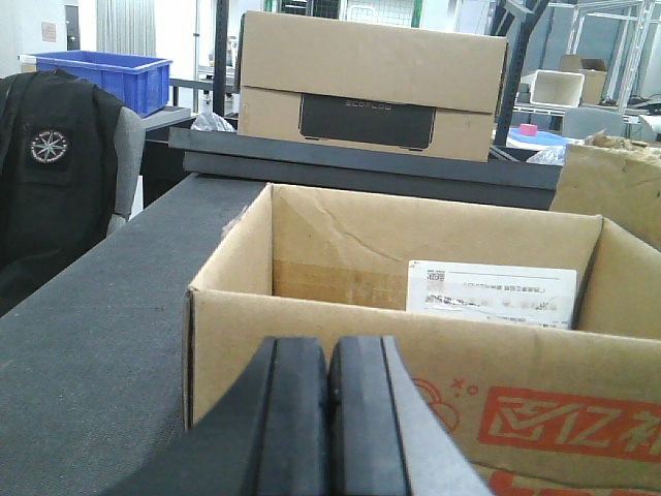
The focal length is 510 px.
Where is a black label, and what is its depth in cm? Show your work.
Location: (367, 121)
Endpoints: (299, 114), (433, 129)
Apparent size = sqrt((433 - 299)**2 + (129 - 114)**2) = 135 px
Actual size ~ 25.5 cm
Distance = focal length * actual size / apparent size = 510 * 25.5 / 135 = 96.3 cm
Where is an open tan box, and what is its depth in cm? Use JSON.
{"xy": [465, 352], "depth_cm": 19.0}
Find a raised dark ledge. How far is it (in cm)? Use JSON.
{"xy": [362, 166], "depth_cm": 93.9}
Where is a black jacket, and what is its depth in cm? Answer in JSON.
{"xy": [52, 176], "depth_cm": 104.2}
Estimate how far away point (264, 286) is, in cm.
32.0
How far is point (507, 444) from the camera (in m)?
0.207
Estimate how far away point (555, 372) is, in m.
0.188
